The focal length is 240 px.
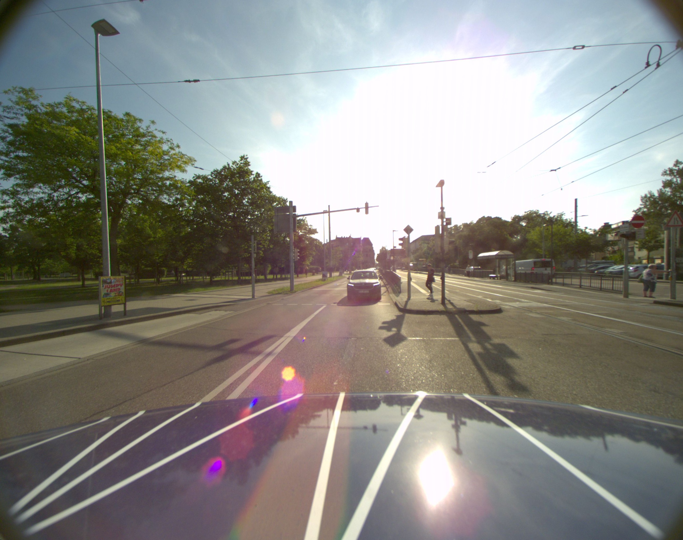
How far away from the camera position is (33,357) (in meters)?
4.79

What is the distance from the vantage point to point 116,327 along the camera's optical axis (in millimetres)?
6706

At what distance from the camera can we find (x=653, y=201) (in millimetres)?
34803

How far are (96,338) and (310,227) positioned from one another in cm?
3449

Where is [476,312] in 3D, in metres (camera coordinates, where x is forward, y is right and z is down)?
(7.61, 4.24, 1.25)

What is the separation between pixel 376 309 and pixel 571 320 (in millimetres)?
5982

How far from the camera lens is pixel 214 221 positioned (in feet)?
66.6

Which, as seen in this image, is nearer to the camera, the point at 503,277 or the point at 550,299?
the point at 550,299

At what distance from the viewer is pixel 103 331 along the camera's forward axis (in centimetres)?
645

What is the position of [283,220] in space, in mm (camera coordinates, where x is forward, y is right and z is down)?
(17425, -4283, -3767)

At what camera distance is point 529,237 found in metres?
38.6

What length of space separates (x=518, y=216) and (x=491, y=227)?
20.6 metres

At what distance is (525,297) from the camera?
12460mm

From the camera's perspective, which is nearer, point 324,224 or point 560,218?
point 324,224

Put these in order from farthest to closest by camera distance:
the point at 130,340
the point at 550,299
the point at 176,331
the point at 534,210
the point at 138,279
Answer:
the point at 534,210 → the point at 138,279 → the point at 550,299 → the point at 176,331 → the point at 130,340

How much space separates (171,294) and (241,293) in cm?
404

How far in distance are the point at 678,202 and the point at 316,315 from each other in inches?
2091

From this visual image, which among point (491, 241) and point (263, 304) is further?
point (491, 241)

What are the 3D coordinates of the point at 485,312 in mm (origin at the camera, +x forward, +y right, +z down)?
(7675, 4576, 1277)

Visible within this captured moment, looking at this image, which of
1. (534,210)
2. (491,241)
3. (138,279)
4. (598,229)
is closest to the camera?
(138,279)

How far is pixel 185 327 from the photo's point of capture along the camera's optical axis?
7350 millimetres

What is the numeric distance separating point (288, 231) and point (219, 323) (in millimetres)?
10414

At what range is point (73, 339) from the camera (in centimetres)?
586
